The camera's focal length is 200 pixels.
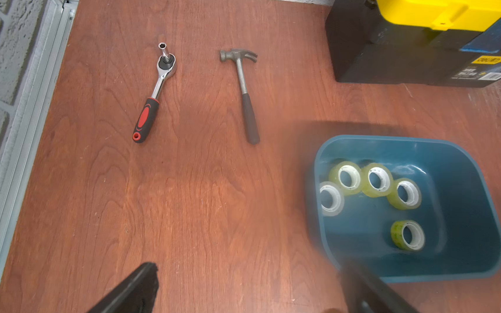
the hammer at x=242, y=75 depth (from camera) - 13.4 inches
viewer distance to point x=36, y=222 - 10.1 inches
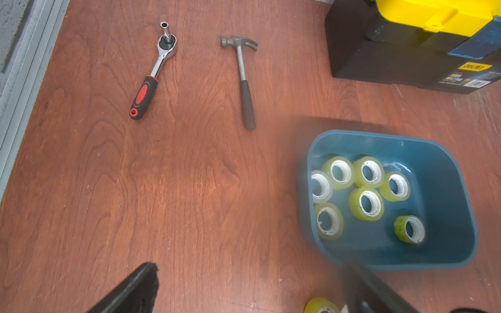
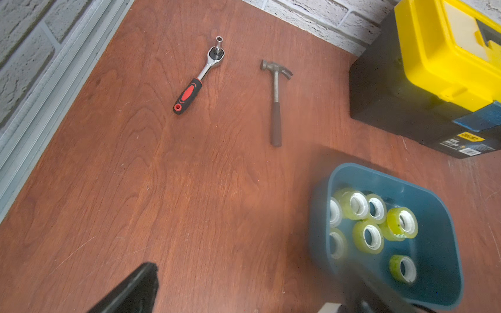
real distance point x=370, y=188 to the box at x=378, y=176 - 2.0 inches
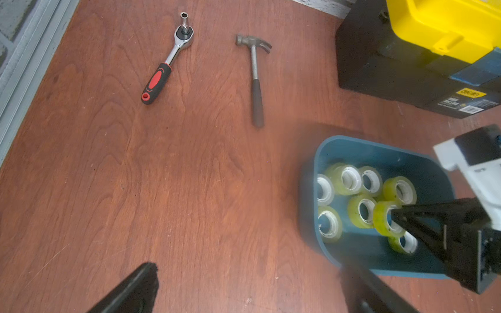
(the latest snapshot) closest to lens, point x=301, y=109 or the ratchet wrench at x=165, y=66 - the ratchet wrench at x=165, y=66
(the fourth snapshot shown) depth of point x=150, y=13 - 13.4 inches
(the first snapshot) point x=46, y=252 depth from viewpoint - 9.8 inches
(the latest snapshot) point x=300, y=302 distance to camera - 10.8 inches
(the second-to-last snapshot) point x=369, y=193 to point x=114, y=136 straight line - 17.4 inches
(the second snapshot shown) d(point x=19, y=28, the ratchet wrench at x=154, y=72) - 9.9 inches
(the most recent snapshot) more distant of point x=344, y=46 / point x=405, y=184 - point x=344, y=46
